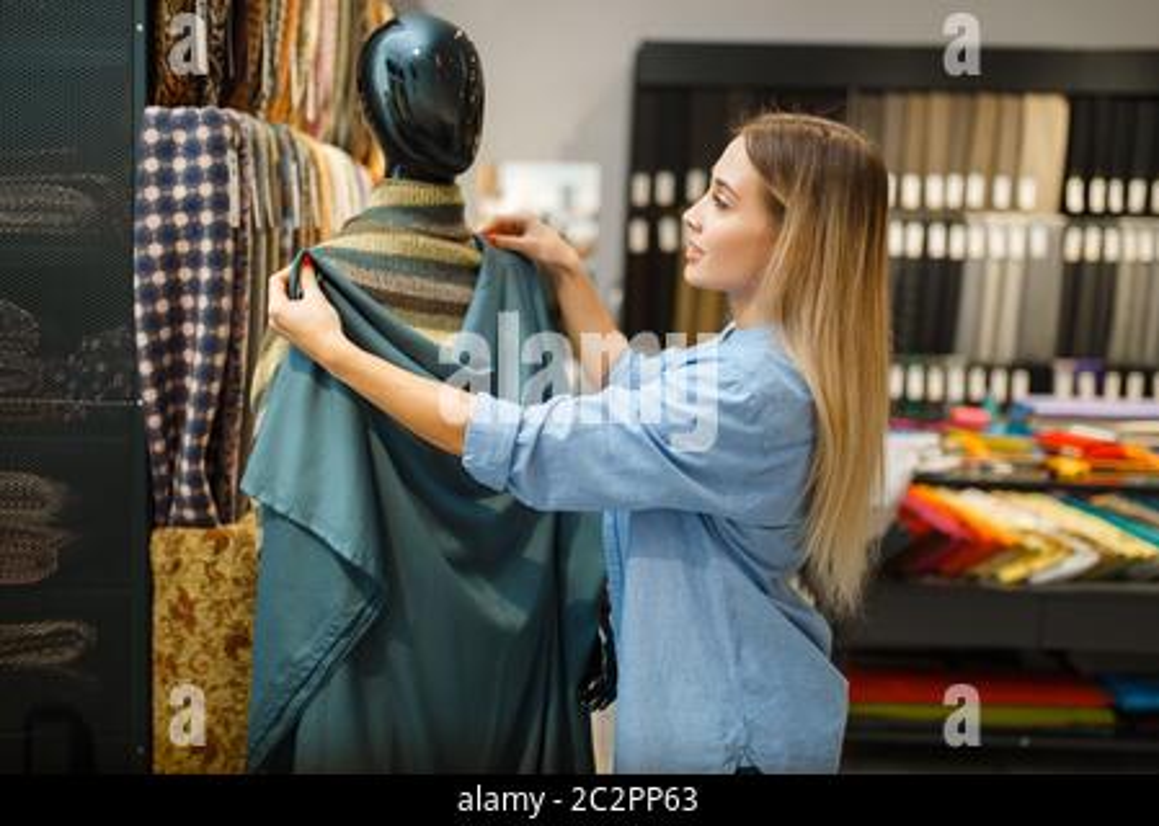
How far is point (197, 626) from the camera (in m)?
1.305
